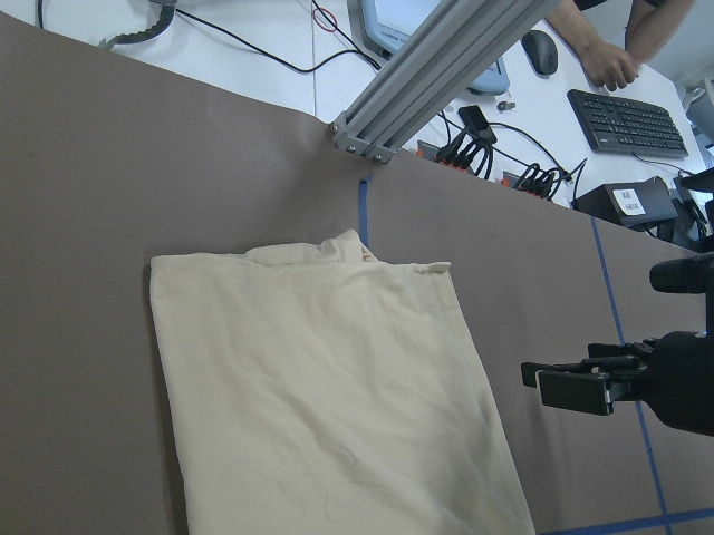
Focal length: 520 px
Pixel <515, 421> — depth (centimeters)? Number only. 52.1
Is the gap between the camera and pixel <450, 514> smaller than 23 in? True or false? true
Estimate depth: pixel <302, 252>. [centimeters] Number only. 45.8
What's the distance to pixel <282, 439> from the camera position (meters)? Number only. 0.386
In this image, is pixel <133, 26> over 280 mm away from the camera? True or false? true
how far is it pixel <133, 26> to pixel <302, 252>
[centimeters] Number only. 35.0
